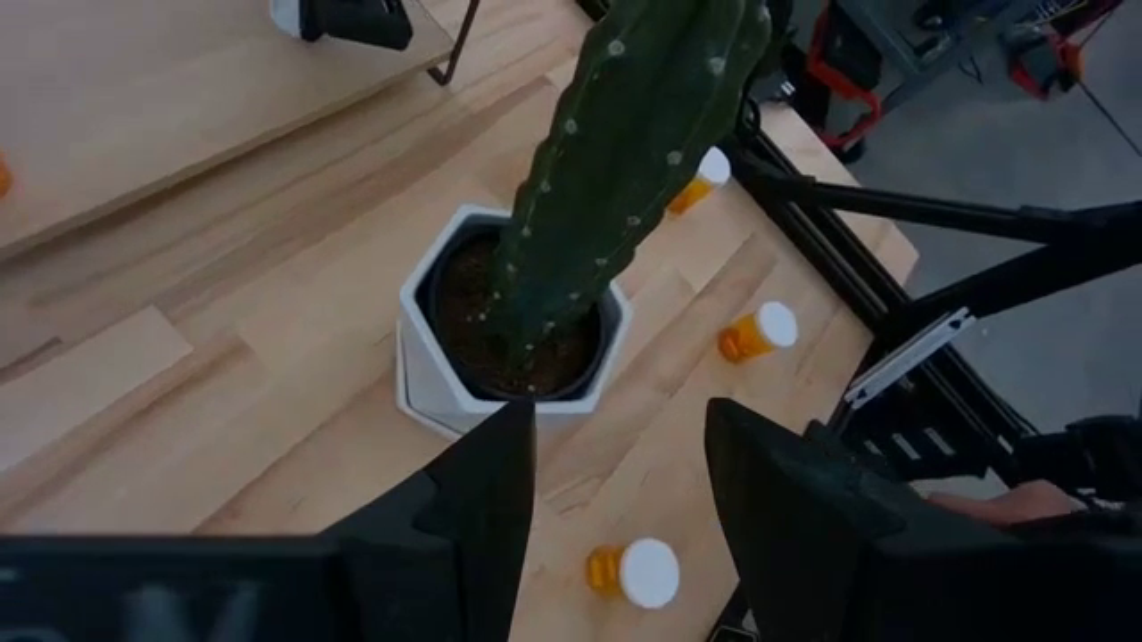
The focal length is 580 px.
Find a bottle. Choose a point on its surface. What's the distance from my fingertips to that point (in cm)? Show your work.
Where the fingertips would meet: pixel (628, 427), depth ≈ 11.0 cm
Bottle: pixel (762, 332), depth ≈ 53.3 cm
Forward = object depth − fingertip depth = 53.3 − 11.0 = 42.3 cm
Right of the fingertips ≈ 16.4 cm
Down from the fingertips ≈ -1.4 cm
Distance = √(forward² + right² + down²) = √(42.3² + 16.4² + (-1.4)²) = 45.4 cm
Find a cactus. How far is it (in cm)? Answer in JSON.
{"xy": [671, 52], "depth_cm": 18.0}
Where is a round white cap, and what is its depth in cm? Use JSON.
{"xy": [648, 567], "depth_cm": 40.4}
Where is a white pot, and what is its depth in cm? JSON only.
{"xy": [441, 389], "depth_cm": 32.8}
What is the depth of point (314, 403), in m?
0.410
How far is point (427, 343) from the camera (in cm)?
31.4
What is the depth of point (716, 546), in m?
0.512
